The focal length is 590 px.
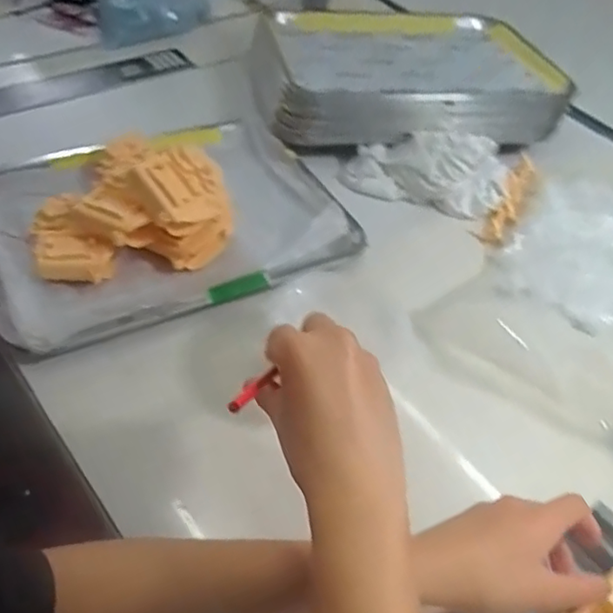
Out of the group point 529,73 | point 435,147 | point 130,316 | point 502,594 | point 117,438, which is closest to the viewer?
point 502,594

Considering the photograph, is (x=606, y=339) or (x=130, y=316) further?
(x=606, y=339)

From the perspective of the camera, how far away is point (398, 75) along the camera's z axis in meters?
0.839

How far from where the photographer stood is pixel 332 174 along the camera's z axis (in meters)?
0.746

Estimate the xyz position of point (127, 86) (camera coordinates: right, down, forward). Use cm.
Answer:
(-23.7, -27.8, 83.0)

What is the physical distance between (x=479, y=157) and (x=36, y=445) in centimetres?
62.8

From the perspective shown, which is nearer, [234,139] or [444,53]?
[234,139]

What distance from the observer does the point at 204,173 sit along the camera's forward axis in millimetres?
578

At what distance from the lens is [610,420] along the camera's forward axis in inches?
19.86

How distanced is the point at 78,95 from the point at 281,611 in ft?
2.351

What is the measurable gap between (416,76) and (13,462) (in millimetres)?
717

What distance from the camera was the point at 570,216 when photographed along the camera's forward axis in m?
0.630

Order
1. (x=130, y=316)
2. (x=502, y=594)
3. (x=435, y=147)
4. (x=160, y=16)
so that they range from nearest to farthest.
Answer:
(x=502, y=594)
(x=130, y=316)
(x=435, y=147)
(x=160, y=16)

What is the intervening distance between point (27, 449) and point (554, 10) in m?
1.225

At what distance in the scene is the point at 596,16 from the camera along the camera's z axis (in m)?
1.268

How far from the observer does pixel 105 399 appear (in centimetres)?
46.7

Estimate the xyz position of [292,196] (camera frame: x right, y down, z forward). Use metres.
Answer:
(-0.016, -0.107, 0.637)

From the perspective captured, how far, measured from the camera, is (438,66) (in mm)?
882

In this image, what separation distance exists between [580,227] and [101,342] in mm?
465

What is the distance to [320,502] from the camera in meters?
0.275

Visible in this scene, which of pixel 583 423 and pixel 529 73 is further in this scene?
pixel 529 73

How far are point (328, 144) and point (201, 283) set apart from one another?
0.255 metres

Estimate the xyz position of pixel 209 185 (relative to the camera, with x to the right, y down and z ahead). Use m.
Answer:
(-0.093, -0.108, 0.585)
